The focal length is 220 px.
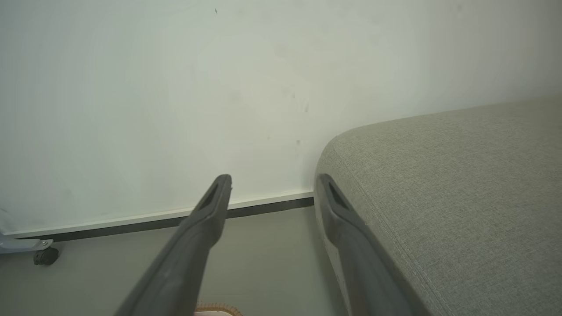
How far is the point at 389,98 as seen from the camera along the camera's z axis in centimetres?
57.1

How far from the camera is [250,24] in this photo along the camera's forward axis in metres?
0.459

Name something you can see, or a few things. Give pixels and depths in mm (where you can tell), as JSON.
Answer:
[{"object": "grey leg", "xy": [44, 256]}, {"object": "seat", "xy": [439, 198], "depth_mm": 248}]

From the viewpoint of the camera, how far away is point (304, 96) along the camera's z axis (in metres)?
0.552

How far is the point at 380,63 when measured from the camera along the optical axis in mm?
521

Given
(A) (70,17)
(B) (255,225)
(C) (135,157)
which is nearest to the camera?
(A) (70,17)

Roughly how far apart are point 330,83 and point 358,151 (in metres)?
0.249

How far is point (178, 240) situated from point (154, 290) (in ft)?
0.060

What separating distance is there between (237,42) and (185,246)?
1.722ft

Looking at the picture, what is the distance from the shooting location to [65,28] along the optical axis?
0.426m

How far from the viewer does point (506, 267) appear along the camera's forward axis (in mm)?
173

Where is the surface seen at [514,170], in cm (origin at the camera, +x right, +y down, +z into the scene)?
(29.4, -0.7, 25.0)

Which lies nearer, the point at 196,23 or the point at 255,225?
the point at 196,23

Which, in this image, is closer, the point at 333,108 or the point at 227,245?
the point at 333,108

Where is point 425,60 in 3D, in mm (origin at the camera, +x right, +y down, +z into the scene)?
(369, -296, 523)

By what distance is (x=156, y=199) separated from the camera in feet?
2.254

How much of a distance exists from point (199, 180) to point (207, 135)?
0.513ft

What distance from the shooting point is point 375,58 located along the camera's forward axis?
1.689 feet
